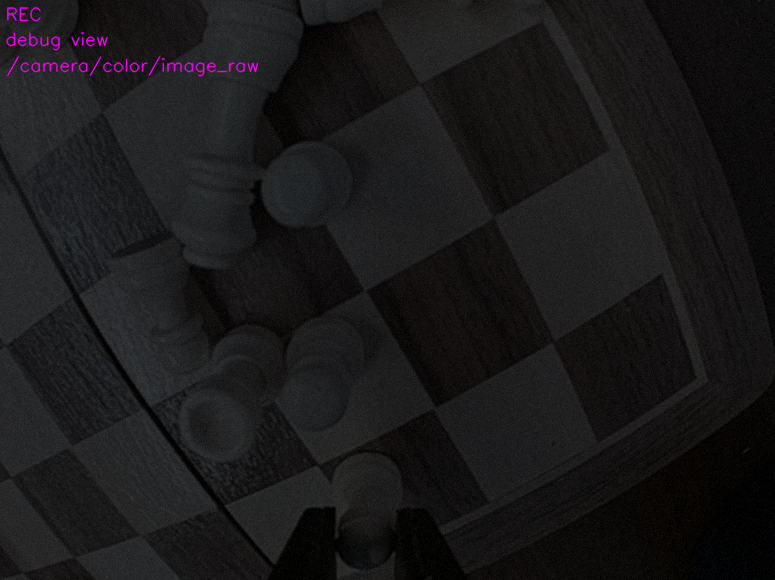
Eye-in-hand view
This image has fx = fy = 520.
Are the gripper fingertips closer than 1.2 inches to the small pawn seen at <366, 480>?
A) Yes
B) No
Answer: A
